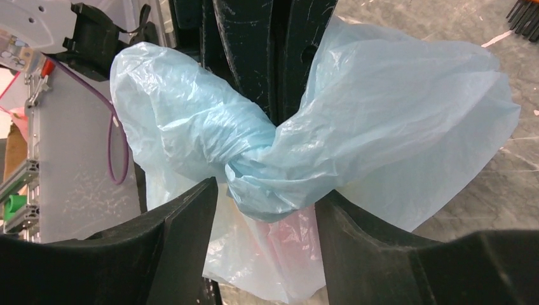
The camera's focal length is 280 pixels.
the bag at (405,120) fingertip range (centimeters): 7.6
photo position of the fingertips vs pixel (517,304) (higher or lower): higher
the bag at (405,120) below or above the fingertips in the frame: above
